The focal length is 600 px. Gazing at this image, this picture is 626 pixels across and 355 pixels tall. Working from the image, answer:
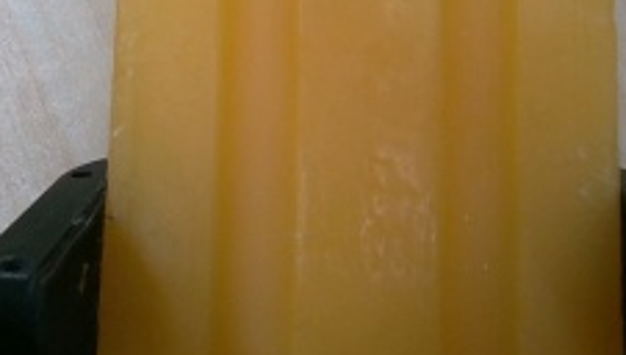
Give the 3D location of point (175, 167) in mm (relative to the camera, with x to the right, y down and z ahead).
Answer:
(-18, -1, 78)

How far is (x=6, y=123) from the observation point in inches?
4.35

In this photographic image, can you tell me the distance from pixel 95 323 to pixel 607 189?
0.070 m

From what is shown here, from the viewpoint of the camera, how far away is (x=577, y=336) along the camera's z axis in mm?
80

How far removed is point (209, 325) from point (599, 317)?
0.051 m

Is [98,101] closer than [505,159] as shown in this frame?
No

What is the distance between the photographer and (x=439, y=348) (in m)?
0.078

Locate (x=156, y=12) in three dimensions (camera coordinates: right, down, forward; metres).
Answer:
(-0.021, -0.022, 0.079)

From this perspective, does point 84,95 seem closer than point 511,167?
No

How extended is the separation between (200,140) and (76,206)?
0.73 inches

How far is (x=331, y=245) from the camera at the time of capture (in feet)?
0.252

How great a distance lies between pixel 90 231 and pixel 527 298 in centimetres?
5.7

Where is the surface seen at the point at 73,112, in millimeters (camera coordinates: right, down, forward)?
(-45, -12, 112)

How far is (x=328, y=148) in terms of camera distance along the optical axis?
0.077 meters

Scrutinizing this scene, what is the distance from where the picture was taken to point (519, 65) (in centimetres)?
8.1

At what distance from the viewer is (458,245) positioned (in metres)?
0.079

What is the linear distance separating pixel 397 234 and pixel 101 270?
1.53 inches

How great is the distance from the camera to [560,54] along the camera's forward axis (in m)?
0.081

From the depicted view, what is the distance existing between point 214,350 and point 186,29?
42 millimetres

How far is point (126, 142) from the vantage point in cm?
7.8

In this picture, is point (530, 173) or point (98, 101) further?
point (98, 101)
